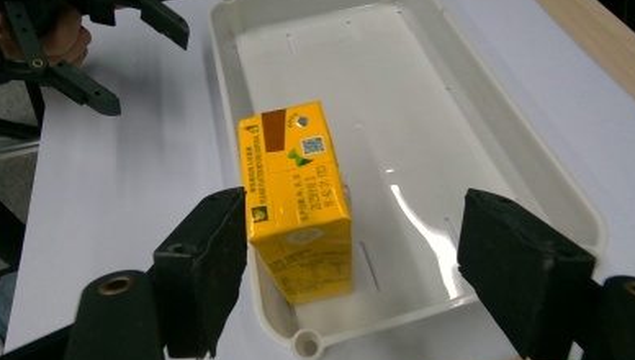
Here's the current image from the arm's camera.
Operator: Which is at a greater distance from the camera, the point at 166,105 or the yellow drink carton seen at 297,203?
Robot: the point at 166,105
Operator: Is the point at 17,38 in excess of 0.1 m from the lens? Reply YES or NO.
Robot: YES
